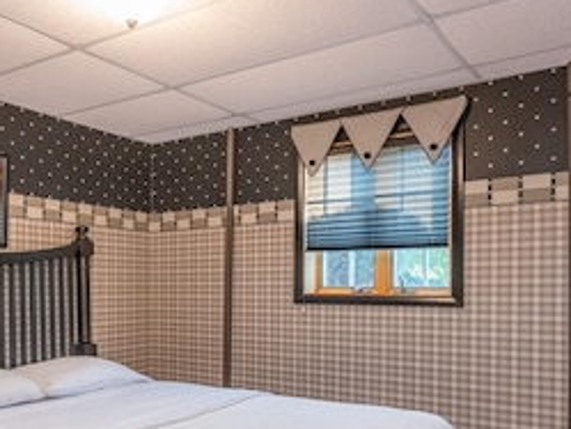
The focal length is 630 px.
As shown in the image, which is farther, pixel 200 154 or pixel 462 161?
pixel 200 154

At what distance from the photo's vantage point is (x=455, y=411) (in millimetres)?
3745

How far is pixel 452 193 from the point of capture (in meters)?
3.95

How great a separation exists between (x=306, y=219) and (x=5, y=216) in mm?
1975

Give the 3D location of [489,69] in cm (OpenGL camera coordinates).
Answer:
(104, 73, -373)

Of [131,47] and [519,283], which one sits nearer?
[131,47]

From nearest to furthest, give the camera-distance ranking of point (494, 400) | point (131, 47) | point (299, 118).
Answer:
1. point (131, 47)
2. point (494, 400)
3. point (299, 118)

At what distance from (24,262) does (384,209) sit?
2280 mm

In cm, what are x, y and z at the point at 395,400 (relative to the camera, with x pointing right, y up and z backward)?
(65, -115, -390)

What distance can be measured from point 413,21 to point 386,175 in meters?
1.29

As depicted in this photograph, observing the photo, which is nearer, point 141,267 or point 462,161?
point 462,161

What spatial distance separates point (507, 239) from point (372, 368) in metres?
1.07

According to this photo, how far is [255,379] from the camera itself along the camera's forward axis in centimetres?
436

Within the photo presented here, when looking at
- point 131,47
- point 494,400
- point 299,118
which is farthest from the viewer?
point 299,118

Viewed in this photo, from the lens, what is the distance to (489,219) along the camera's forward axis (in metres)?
3.83

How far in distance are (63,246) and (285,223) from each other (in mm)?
1529

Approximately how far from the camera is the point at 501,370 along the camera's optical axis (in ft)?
12.1

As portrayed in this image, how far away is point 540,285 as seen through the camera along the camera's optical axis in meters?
3.65

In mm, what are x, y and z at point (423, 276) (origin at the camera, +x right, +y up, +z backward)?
(800, -403, -4010)

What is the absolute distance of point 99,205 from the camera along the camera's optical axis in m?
4.49

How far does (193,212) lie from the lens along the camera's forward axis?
480cm

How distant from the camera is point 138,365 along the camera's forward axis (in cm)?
466

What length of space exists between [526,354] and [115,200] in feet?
9.55
